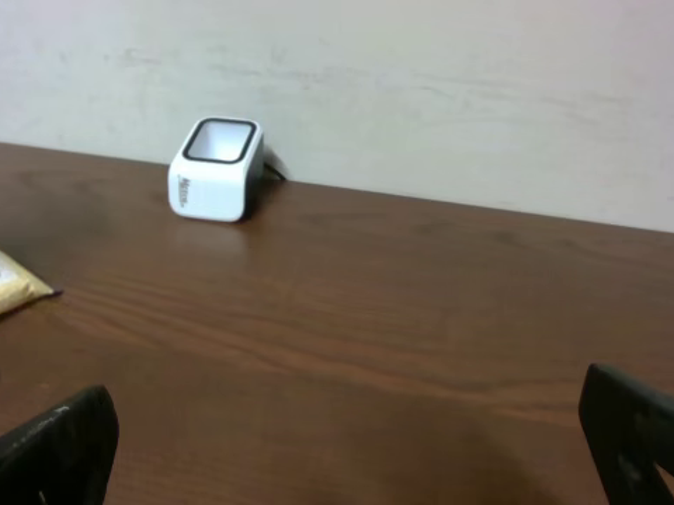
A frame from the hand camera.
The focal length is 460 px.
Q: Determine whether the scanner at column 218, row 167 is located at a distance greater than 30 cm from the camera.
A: Yes.
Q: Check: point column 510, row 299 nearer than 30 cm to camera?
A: No.
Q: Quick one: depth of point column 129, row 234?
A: Around 48.0 cm.
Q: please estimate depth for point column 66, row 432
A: 7.3 cm, roughly.
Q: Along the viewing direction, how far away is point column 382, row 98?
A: Depth: 55.3 cm.
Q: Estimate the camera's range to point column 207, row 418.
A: It's 29.0 cm away.
